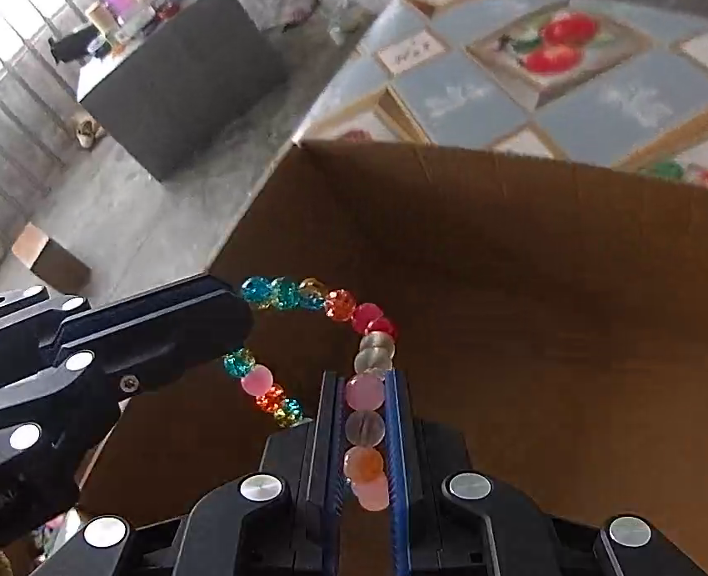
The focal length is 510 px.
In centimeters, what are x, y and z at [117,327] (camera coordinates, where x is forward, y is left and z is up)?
(12.2, 6.1, -1.1)

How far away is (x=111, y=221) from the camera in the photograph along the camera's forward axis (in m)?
1.560

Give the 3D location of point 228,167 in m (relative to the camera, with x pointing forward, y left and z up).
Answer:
(1.380, 0.354, 0.334)

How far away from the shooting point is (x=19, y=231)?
6.587ft

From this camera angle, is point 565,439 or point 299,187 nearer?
point 565,439

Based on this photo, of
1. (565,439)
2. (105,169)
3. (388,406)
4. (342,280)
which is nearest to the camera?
(388,406)

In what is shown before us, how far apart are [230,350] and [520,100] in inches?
12.48

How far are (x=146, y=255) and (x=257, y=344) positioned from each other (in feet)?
3.951

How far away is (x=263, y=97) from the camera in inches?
59.64

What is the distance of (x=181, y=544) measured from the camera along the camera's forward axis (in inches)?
2.58

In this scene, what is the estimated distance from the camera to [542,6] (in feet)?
1.365

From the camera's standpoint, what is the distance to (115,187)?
1677 millimetres

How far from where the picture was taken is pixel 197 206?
4.442ft

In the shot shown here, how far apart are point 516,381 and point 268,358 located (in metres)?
0.132

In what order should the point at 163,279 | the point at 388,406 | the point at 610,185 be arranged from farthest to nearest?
the point at 163,279, the point at 610,185, the point at 388,406

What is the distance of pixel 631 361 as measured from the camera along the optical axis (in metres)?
0.230

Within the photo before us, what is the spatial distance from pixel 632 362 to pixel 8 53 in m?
2.523

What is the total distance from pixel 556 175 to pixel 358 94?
12.14 inches

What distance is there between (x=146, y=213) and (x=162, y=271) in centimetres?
30.6

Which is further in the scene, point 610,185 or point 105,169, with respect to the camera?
point 105,169

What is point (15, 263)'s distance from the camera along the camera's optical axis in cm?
187.0

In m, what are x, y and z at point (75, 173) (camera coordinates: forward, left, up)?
(1.981, 1.236, 0.488)

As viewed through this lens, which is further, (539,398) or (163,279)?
(163,279)
